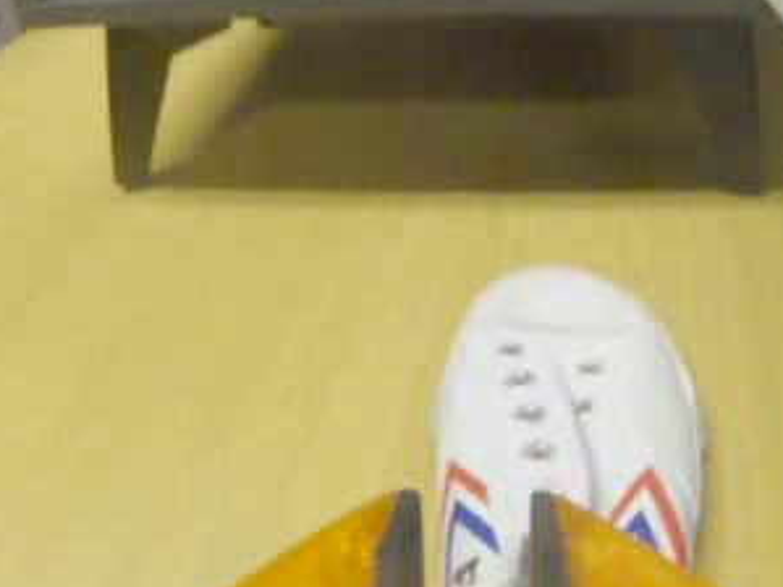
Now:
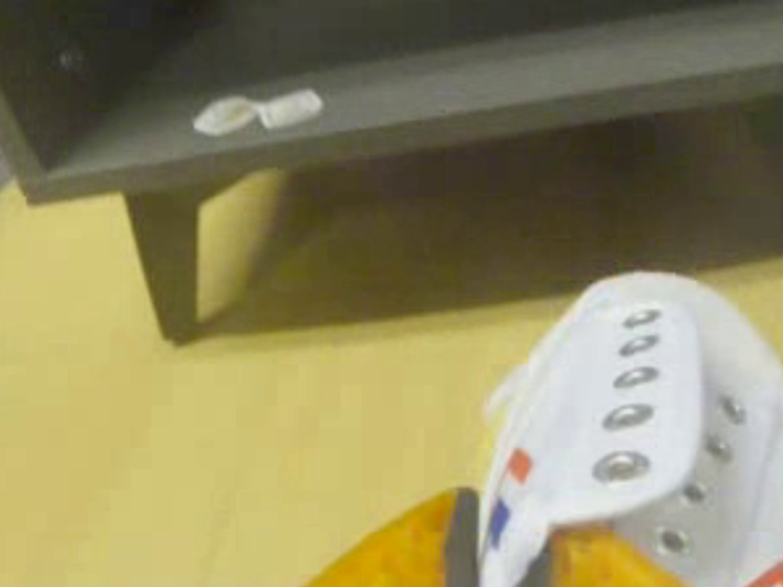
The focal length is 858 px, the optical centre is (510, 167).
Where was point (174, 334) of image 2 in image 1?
[125, 181]
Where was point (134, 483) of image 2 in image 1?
[57, 301]
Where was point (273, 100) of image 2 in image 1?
out of view
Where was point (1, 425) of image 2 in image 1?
out of view
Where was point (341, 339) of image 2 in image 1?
[275, 201]
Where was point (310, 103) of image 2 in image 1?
out of view
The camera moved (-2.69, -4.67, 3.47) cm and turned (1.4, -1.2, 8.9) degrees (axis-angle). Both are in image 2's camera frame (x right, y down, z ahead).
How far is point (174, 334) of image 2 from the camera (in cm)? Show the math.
In image 1: (125, 181)
Lens distortion: too large to triangulate
Estimated depth ~ 41.0 cm
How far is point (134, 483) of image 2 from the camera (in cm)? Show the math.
In image 1: (57, 301)
Lens distortion: too large to triangulate
Estimated depth ~ 33.1 cm
